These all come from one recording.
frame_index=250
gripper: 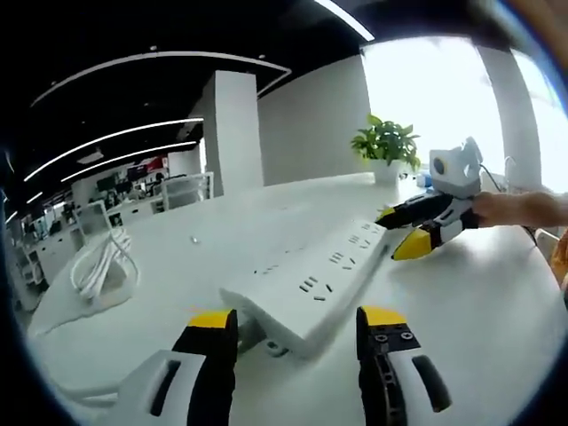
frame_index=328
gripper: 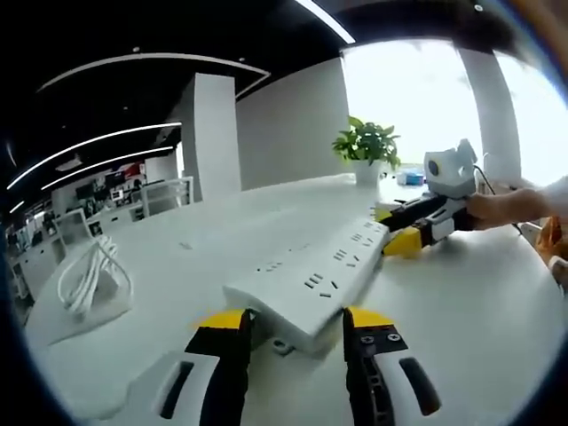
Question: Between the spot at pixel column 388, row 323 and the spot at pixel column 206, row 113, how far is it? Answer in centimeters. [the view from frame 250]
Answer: around 327.1 cm

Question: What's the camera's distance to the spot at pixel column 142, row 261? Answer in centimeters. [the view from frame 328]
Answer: around 24.4 cm

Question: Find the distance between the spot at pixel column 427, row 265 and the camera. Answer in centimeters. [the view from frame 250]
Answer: around 17.1 cm

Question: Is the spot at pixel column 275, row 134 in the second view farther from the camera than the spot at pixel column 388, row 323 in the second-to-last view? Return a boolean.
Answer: true

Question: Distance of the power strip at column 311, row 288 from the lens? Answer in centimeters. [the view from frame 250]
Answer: around 13.1 cm

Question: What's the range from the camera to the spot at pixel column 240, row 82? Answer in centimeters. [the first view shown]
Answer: around 228.5 cm

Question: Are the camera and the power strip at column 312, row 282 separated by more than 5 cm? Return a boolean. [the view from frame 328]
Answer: true

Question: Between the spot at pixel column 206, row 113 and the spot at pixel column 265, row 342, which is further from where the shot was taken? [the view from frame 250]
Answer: the spot at pixel column 206, row 113

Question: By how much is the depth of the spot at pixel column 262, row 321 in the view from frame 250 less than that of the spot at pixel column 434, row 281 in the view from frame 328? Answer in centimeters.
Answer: 2.7 cm

